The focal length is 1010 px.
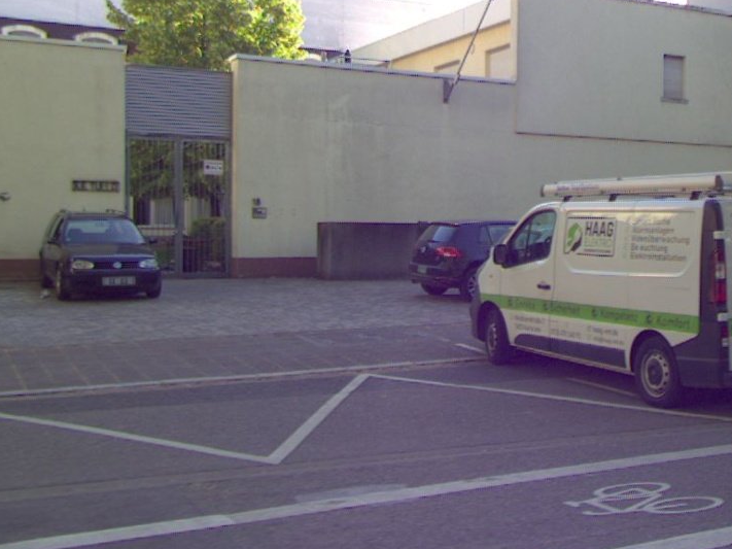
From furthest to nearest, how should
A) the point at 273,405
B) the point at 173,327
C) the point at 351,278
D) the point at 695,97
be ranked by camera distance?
the point at 695,97, the point at 351,278, the point at 173,327, the point at 273,405

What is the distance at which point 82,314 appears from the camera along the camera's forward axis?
51.9 ft

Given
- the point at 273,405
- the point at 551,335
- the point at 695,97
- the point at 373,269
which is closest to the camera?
the point at 273,405

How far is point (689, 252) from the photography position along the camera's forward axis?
28.9 feet

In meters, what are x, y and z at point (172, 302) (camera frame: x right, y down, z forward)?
(-3.19, 0.43, 17.64)

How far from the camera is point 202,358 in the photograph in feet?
40.2

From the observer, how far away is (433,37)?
3207cm

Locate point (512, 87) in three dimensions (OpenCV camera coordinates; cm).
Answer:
(389, -475, 2634)

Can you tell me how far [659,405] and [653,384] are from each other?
0.93ft

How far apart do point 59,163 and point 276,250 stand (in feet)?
16.5

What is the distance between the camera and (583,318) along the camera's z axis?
33.7ft

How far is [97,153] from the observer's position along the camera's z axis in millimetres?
22699

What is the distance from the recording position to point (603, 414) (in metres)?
8.75

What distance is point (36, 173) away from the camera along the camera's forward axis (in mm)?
22285

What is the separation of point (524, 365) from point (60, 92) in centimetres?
1439

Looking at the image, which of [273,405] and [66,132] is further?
[66,132]

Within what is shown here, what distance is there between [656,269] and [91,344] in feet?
24.0

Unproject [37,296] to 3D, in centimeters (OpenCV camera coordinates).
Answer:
(-567, 34, 1866)

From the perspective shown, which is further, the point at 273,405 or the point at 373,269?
the point at 373,269

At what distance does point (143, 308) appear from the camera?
1667 cm

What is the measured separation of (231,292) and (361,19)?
42276 millimetres

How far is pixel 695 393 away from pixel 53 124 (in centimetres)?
1657

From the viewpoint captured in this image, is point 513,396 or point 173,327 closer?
point 513,396
